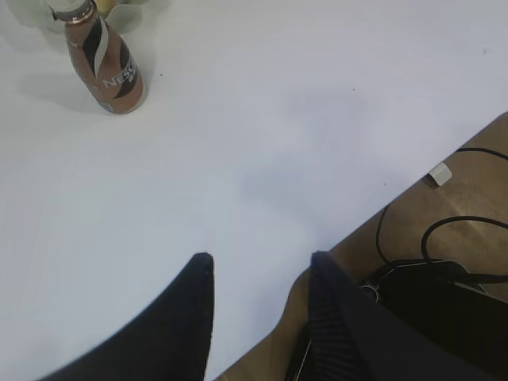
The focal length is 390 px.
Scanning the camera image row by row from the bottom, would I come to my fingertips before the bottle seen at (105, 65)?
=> yes
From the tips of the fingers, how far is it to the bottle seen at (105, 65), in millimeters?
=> 332 millimeters
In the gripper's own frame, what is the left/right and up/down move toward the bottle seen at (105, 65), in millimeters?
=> 149 millimeters to the left, 37 millimeters up
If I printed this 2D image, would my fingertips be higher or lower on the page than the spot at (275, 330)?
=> higher
